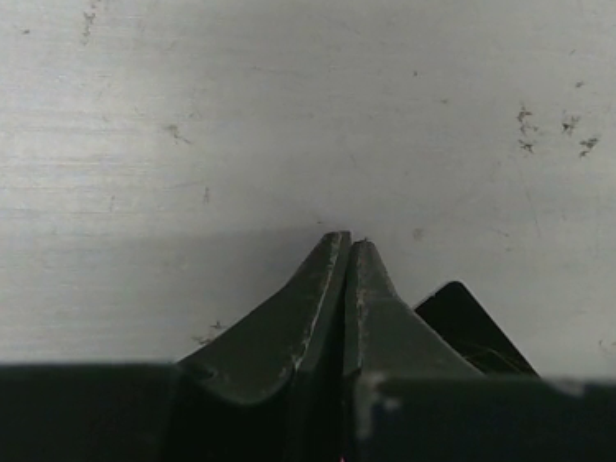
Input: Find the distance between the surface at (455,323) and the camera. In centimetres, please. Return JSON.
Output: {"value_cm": 16.3}
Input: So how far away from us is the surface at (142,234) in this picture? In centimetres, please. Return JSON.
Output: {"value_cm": 14.7}
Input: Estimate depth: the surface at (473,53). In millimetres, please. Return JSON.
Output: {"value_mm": 138}
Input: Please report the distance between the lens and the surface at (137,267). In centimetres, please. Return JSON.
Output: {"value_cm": 15.0}
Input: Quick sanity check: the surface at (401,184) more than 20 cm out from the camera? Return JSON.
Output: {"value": false}
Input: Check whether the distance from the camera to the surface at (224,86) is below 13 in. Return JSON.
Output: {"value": true}
